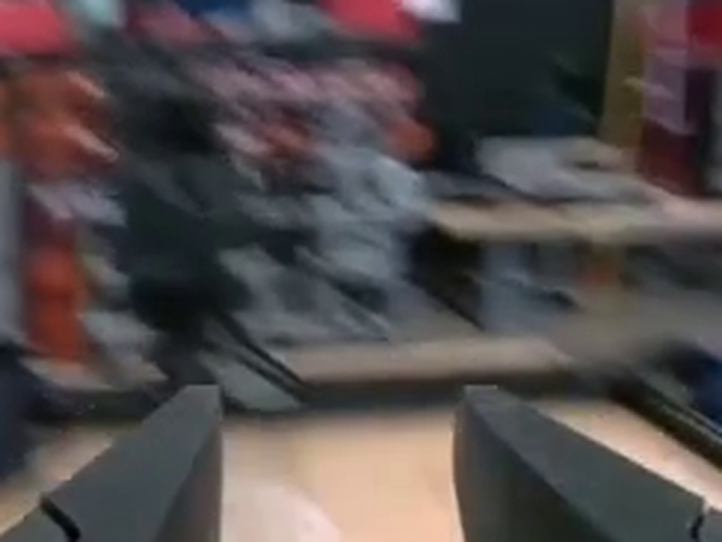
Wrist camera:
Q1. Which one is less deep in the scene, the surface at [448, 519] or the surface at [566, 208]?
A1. The surface at [448, 519] sits closer.

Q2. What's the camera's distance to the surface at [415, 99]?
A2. About 2.46 m from the camera.

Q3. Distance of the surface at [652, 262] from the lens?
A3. The depth is 5.09 m.

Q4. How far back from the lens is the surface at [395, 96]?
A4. About 2.41 m from the camera.

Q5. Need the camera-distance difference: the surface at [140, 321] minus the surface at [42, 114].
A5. Just about -1.91 m.

